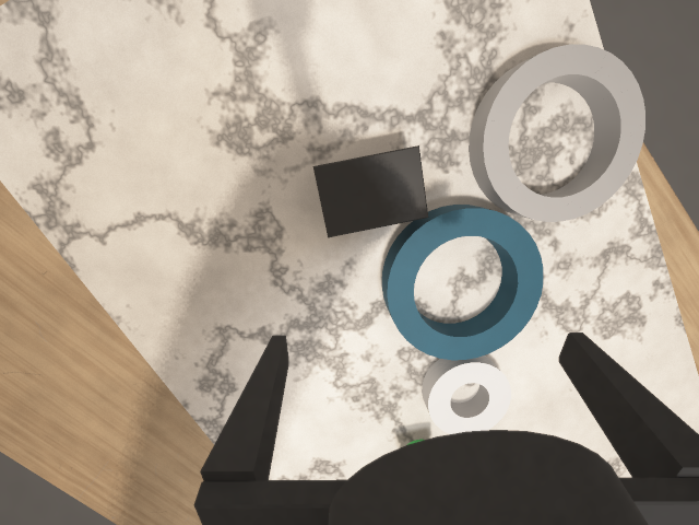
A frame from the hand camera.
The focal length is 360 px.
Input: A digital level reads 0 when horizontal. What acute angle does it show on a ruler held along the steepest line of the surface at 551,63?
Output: 0°
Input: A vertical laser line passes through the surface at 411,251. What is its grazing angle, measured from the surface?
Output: 90°
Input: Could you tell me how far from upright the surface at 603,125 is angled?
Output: 0°
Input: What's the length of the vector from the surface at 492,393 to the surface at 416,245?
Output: 14 cm
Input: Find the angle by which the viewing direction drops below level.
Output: 74°
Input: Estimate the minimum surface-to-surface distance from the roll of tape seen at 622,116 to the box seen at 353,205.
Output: 4 cm
